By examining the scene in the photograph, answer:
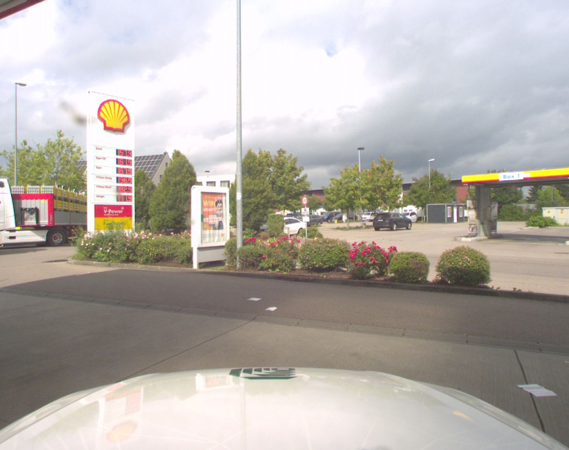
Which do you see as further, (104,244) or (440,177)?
(440,177)

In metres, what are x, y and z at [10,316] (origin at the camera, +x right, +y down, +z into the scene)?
(-4.71, 1.55, 6.63)

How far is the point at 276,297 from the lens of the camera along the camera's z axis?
788 centimetres

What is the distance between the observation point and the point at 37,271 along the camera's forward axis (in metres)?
12.8

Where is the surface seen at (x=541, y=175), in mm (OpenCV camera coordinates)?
(12843, -2452, 21191)

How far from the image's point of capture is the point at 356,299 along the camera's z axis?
7.63m

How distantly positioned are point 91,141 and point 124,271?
7121 millimetres

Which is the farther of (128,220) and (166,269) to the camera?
(128,220)

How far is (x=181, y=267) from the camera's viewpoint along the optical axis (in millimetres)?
13357

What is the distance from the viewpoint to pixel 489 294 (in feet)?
26.4

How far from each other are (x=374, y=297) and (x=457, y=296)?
1.56 metres

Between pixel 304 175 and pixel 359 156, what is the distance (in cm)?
1161

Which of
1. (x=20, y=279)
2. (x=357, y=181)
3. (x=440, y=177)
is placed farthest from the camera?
(x=440, y=177)

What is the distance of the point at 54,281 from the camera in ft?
34.6

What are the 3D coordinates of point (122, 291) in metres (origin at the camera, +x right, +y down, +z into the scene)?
(-3.62, 1.44, 8.75)

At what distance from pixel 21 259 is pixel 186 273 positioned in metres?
10.5

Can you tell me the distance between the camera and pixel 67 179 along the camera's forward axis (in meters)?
58.3

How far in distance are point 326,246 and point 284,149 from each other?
2401 cm

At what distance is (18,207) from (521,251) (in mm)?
25485

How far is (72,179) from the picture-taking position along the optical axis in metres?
57.9

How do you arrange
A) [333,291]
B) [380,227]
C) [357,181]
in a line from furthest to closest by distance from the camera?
[357,181]
[380,227]
[333,291]

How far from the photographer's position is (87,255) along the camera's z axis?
49.2ft

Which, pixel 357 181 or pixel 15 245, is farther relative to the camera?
pixel 357 181
